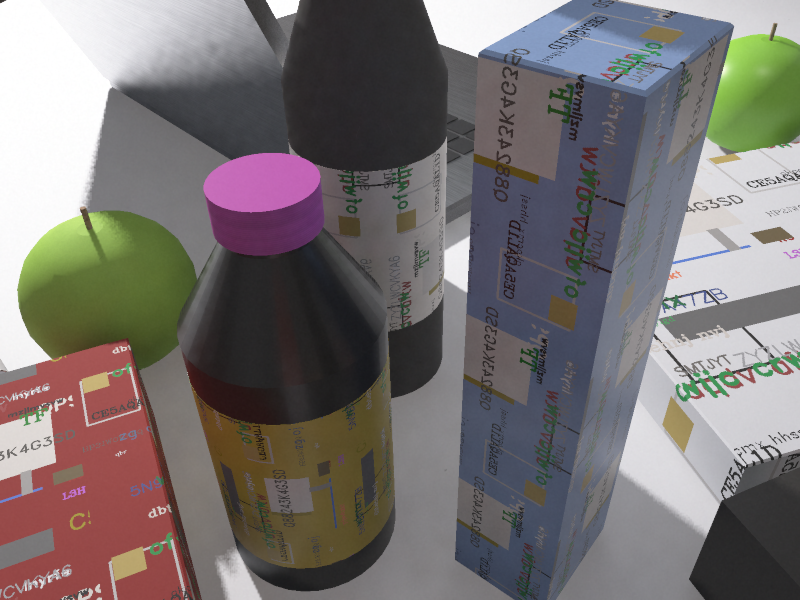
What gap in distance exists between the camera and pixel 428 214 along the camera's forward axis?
283 millimetres

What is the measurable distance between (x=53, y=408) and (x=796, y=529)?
0.820 feet

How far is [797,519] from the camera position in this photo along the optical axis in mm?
229

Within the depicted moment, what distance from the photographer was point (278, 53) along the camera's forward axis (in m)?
0.302

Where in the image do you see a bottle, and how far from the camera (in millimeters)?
[291, 378], 198 millimeters

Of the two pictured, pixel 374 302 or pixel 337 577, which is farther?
pixel 337 577

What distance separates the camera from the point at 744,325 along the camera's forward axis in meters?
0.323

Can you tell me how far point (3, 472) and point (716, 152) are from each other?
1.487ft

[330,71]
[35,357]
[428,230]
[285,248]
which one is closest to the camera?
[285,248]

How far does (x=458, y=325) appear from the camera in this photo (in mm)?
371

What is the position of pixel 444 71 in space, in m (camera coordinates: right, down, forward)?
(0.016, -0.080, 0.262)

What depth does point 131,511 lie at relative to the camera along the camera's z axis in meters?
0.235

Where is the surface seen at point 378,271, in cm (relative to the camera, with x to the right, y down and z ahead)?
(-0.8, -1.1, 28.8)

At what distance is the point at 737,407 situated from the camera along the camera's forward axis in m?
0.287

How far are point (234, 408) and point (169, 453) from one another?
122 millimetres

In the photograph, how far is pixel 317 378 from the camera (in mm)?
200

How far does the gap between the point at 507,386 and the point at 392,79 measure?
109 mm

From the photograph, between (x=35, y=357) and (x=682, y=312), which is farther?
(x=35, y=357)
